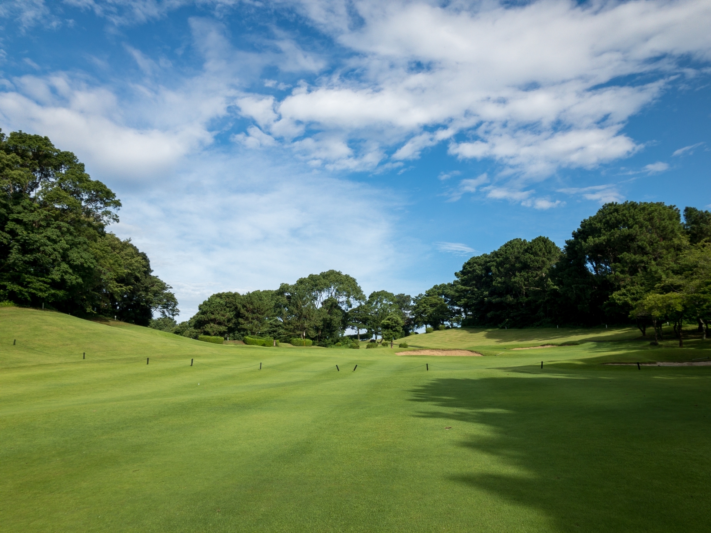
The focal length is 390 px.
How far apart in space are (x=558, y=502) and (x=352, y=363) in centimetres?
2362

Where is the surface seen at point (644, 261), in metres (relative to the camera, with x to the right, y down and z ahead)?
(35.73, -0.57, 48.44)

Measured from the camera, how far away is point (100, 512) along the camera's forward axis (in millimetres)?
5594

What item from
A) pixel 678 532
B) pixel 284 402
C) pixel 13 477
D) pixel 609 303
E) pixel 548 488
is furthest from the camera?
pixel 609 303

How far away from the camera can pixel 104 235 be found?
5216 cm

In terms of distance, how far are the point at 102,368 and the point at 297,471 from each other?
20.0 meters

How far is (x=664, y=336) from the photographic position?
43.5m

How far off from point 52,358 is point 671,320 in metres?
53.0

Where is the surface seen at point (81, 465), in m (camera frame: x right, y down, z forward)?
(-5.33, 3.87, 7.62)

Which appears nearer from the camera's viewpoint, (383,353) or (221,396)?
(221,396)

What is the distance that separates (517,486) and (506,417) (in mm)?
4773

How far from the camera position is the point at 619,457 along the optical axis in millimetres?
6609

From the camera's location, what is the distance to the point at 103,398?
14.3 meters

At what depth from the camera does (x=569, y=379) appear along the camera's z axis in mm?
16578

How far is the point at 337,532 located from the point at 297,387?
12581mm

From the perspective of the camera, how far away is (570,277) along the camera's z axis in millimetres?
60406

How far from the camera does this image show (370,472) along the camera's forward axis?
22.0 feet

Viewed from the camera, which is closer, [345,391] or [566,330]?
[345,391]

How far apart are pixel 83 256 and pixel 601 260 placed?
66.6 m

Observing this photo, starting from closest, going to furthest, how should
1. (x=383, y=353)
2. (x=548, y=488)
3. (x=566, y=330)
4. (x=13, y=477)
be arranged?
(x=548, y=488), (x=13, y=477), (x=383, y=353), (x=566, y=330)

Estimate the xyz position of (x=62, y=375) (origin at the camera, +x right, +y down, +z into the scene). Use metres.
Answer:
(-14.43, 5.38, 19.27)

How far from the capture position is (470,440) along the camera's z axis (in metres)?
8.38

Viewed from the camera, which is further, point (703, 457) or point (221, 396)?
point (221, 396)
